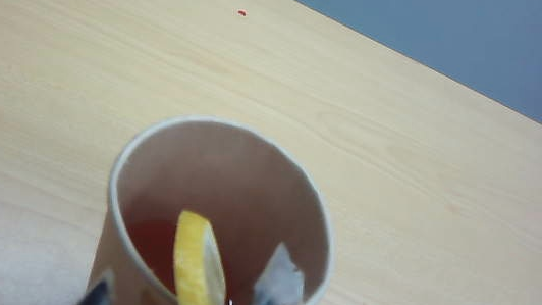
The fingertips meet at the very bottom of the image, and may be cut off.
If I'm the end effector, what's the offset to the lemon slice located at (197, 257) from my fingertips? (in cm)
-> right by 0.3 centimeters, up by 0.5 centimeters, forward by 0.7 centimeters
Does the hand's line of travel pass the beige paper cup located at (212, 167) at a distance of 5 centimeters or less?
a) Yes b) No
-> a
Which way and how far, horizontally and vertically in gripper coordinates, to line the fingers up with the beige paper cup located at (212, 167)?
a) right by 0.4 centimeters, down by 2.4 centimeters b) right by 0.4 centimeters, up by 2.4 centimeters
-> a
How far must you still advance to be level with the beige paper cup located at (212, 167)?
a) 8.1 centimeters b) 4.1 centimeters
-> a
